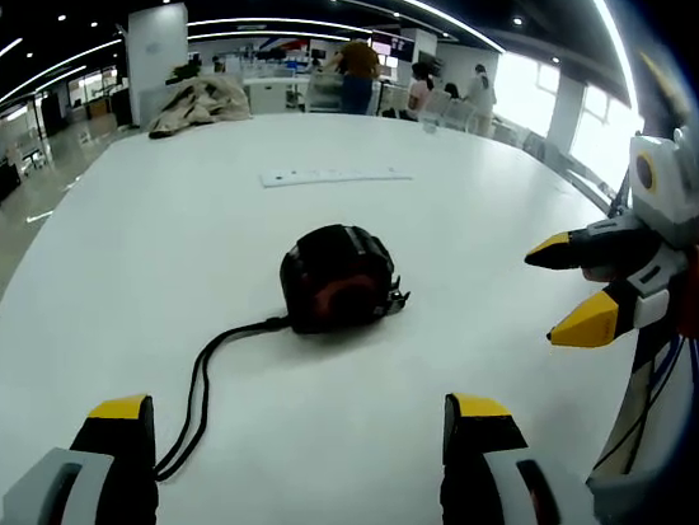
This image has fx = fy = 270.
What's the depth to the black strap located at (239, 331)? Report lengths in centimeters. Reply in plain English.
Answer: Relative to the camera, the black strap located at (239, 331) sits at a depth of 20.6 cm.
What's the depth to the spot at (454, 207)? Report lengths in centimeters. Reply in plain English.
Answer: Relative to the camera, the spot at (454, 207) sits at a depth of 45.9 cm.
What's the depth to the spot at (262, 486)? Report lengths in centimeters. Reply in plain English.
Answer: Relative to the camera, the spot at (262, 486) sits at a depth of 12.4 cm.
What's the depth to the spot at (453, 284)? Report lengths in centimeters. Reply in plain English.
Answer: Relative to the camera, the spot at (453, 284) sits at a depth of 30.2 cm.
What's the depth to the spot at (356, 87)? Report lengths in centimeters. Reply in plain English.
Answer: Relative to the camera, the spot at (356, 87) sits at a depth of 242.5 cm.
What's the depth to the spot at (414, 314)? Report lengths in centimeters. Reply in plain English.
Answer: Relative to the camera, the spot at (414, 314) sits at a depth of 25.8 cm.
